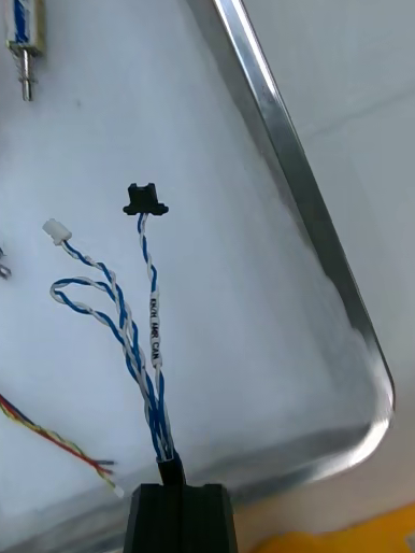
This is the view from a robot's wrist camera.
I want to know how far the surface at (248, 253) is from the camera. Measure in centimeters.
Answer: 22.7 centimeters
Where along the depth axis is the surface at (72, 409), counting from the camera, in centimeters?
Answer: 23.7 centimeters
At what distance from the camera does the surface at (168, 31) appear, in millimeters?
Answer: 214 millimeters
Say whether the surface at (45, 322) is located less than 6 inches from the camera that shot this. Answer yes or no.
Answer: no
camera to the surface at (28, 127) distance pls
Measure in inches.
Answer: 8.7 inches
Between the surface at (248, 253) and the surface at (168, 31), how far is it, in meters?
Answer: 0.119 meters
